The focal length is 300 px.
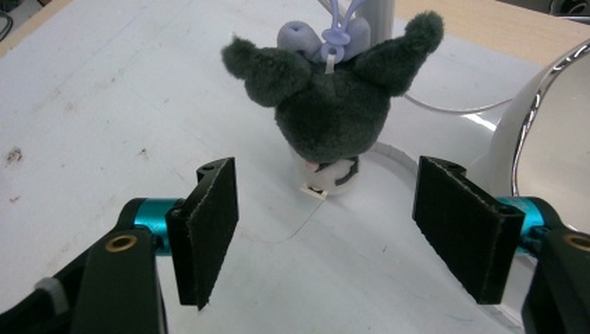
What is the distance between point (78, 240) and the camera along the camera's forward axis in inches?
9.96

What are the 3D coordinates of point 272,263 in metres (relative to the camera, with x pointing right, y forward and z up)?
(-0.016, 0.212, -0.068)

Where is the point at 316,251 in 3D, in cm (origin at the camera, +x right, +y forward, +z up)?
(1.5, 21.0, -5.9)

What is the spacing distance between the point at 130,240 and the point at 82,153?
0.940ft

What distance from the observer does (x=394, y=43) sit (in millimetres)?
134

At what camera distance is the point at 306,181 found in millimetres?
201

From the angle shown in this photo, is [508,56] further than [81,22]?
No

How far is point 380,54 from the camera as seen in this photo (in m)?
0.14

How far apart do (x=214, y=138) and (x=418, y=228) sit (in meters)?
0.18

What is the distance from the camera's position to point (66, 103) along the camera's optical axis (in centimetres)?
33.3

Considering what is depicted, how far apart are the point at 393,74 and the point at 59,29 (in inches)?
18.37

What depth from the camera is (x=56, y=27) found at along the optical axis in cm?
40.4

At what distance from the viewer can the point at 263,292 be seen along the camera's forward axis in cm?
20.5

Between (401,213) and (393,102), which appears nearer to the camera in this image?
(401,213)

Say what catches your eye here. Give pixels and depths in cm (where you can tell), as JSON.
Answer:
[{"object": "mirror", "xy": [550, 146]}, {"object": "dark plush toy", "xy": [333, 105], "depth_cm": 14.2}]

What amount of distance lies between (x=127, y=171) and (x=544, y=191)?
0.32 m

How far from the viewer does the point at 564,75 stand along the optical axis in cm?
15.3

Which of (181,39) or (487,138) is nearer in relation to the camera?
(487,138)
